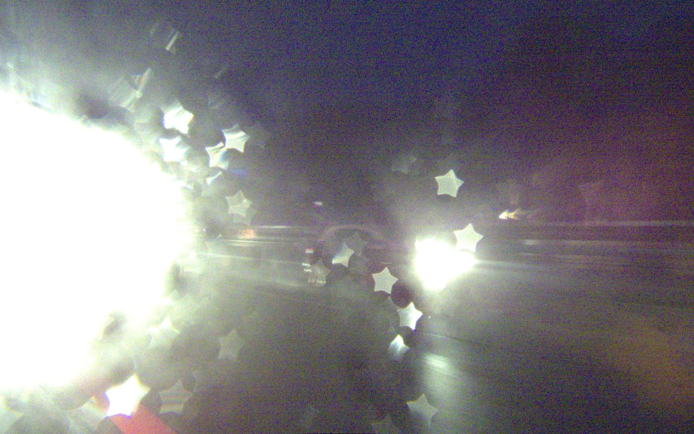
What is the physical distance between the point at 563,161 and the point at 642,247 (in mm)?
29518

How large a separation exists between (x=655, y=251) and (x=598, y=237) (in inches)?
93.3

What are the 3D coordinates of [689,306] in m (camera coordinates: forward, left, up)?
(6.09, -5.86, -1.49)

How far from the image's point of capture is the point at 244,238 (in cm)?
1711

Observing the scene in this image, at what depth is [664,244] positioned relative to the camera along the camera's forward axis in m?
7.37

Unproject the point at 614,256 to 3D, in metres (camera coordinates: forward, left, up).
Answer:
(7.74, -5.86, -0.84)

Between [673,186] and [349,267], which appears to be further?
[673,186]

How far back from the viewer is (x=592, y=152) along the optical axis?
31534 millimetres

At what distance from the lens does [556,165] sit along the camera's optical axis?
131 ft

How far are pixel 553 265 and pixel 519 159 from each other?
24.8 metres

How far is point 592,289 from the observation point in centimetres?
773

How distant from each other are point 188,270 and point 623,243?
12017mm

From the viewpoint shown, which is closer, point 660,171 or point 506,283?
point 506,283

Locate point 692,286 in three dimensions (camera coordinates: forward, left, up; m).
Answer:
(7.09, -6.89, -1.36)

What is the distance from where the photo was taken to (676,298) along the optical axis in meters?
6.88

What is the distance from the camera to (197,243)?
20.0m

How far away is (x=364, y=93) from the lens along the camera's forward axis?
68.7 inches

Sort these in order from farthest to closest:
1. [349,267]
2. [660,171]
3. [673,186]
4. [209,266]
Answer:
1. [660,171]
2. [673,186]
3. [209,266]
4. [349,267]

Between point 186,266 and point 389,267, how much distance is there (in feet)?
28.6

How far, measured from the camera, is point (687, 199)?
22263 mm

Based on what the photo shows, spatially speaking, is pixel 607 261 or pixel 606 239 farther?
pixel 606 239

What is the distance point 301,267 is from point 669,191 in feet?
84.7

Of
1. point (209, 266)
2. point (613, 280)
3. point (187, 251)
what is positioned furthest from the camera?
point (187, 251)
